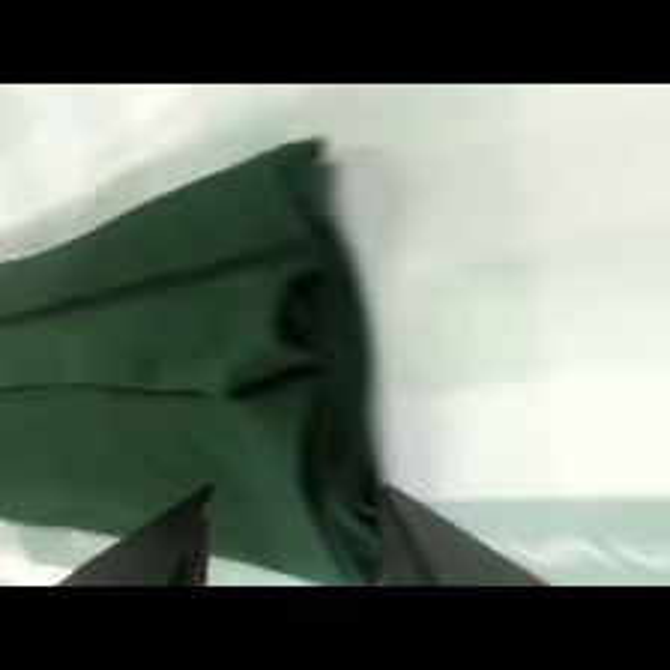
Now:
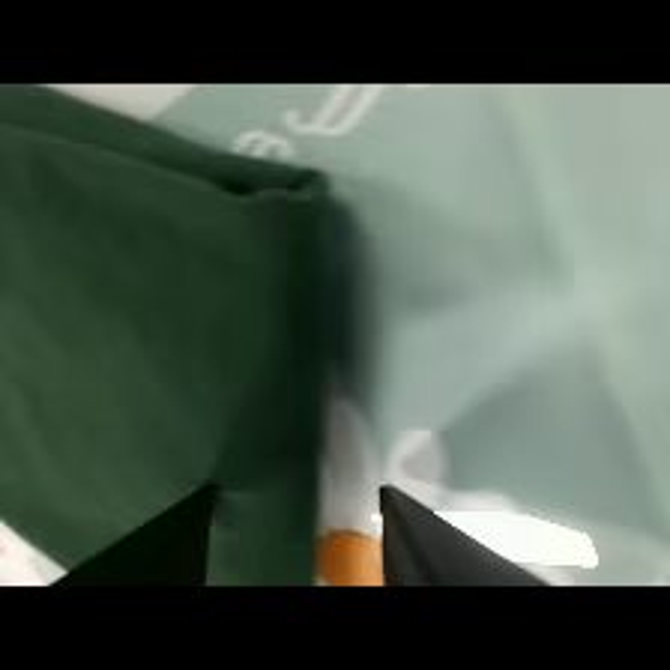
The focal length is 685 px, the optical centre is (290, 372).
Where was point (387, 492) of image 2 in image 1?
on the gripper
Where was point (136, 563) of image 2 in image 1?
on the gripper
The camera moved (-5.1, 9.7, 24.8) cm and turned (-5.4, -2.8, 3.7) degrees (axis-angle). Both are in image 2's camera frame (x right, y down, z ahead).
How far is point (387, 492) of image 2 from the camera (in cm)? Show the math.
Match in image 1: it moves with the camera, so can't triangulate
Depth by eye ≈ 18.7 cm
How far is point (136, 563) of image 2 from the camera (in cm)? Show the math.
Match in image 1: it moves with the camera, so can't triangulate
Depth by eye ≈ 14.0 cm
